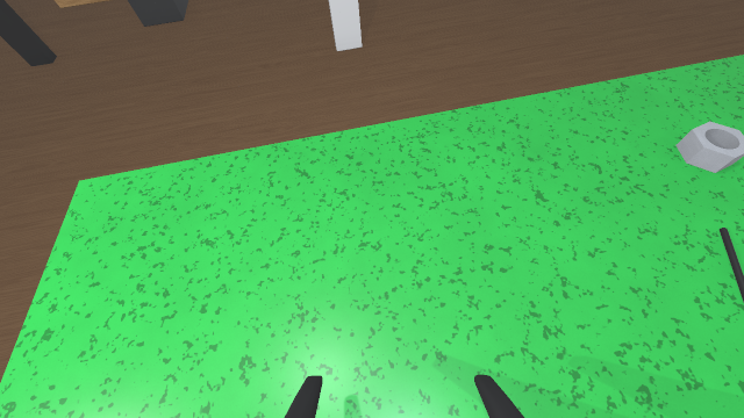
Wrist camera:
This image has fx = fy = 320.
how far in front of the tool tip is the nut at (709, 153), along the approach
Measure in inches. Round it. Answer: 4
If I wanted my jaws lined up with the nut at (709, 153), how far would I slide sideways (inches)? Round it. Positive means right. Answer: 9
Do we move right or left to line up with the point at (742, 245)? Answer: right
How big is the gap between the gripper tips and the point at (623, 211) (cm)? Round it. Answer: 20
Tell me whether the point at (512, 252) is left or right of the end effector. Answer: right
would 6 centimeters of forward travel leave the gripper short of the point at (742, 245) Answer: yep
